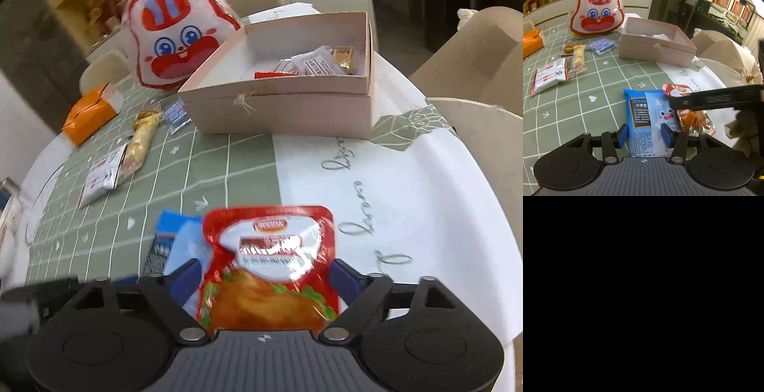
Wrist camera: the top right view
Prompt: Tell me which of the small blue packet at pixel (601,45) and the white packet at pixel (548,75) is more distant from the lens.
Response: small blue packet

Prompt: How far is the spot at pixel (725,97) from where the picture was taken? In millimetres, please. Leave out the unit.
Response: 87

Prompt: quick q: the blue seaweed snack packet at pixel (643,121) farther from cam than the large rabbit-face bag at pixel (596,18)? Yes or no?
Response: No.

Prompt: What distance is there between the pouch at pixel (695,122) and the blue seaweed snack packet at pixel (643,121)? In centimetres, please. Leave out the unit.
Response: 7.6

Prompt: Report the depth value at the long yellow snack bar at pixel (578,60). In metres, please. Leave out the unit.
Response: 0.213

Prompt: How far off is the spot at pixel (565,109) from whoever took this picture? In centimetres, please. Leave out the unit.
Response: 16.4

